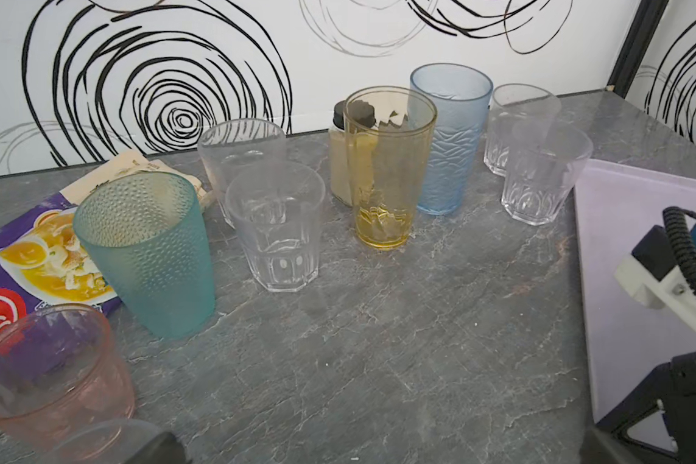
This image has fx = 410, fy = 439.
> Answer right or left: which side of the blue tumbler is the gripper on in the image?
right
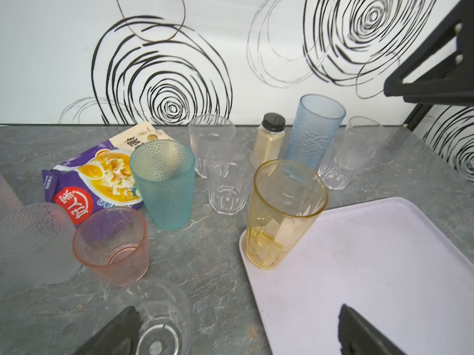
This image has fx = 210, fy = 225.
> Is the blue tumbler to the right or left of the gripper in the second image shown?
right
